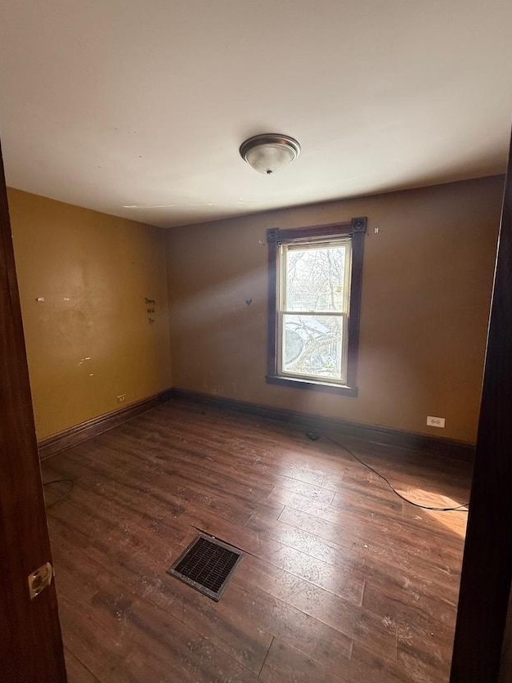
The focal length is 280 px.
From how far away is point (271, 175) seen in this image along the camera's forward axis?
85.6 inches

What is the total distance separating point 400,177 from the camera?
223 centimetres

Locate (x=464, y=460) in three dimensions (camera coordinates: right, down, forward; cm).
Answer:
(188, 107, 254)

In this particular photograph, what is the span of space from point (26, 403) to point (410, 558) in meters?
2.04

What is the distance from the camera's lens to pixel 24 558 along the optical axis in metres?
0.55

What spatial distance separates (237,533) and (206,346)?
7.84 ft

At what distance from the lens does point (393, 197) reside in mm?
2574

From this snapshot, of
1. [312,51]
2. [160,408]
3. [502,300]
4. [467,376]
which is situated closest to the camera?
[502,300]

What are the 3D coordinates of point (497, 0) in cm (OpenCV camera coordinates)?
(76, -108, 88)

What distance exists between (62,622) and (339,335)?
282 centimetres

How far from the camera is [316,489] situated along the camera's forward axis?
2199 mm

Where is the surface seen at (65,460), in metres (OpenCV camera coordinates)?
(-1.77, 1.10, 2.64)

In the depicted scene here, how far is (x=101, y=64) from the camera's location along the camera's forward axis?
3.68ft

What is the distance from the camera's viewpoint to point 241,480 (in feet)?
7.59

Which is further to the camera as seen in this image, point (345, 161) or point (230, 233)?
point (230, 233)

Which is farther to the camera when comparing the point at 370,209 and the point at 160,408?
the point at 160,408

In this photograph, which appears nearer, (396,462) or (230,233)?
(396,462)

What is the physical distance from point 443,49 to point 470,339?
2.09m

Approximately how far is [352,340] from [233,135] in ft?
6.78

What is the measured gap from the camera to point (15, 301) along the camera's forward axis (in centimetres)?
51

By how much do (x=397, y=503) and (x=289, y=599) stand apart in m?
1.07

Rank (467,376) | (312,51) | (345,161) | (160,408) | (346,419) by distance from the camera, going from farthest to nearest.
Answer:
(160,408)
(346,419)
(467,376)
(345,161)
(312,51)

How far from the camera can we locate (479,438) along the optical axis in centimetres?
48
